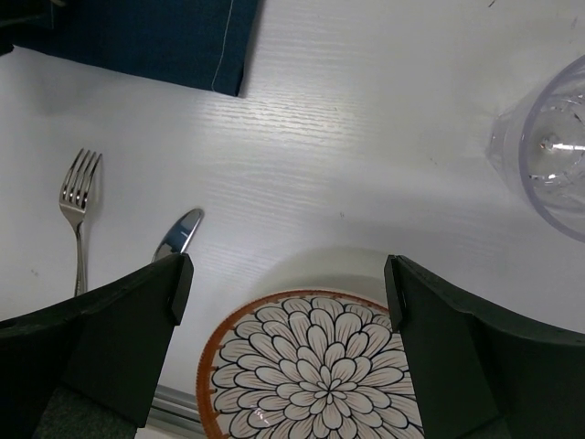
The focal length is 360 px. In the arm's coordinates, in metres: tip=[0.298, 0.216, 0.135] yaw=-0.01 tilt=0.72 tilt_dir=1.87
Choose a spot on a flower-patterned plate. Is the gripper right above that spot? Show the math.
Flower-patterned plate: pixel (303, 365)
Going straight down, the gripper lands at: (336, 213)
Error right in the picture: about -0.023 m
Error up in the picture: about -0.125 m
Picture right, in the arm's axes = (cos(yaw), sin(yaw)) = (cos(-0.01), sin(-0.01)) = (1.000, -0.010)
Picture up, in the arm's axes = (-sin(yaw), cos(yaw)) = (0.010, 1.000)
Move = error right * picture right + error up * picture up = -0.023 * (1.000, -0.010) + (-0.125) * (0.010, 1.000) = (-0.024, -0.125) m
New position = tip + move = (0.298, 0.216) + (-0.024, -0.125) = (0.274, 0.091) m
Distance to move = sqrt((-0.024)^2 + (-0.125)^2) = 0.127 m
Lined up (within 0.02 m)? 0.127 >= 0.02, so no
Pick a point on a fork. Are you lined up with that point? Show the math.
Fork: pixel (74, 197)
Going straight down, the gripper lands at: (336, 213)
Error right in the picture: about -0.221 m
Error up in the picture: about 0.005 m
Picture right, in the arm's axes = (cos(yaw), sin(yaw)) = (cos(-0.01), sin(-0.01)) = (1.000, -0.010)
Picture up, in the arm's axes = (-sin(yaw), cos(yaw)) = (0.010, 1.000)
Move = error right * picture right + error up * picture up = -0.221 * (1.000, -0.010) + 0.005 * (0.010, 1.000) = (-0.221, 0.007) m
New position = tip + move = (0.298, 0.216) + (-0.221, 0.007) = (0.077, 0.223) m
Distance to move = sqrt((-0.221)^2 + 0.007^2) = 0.221 m
Lined up (within 0.02 m)? 0.221 >= 0.02, so no
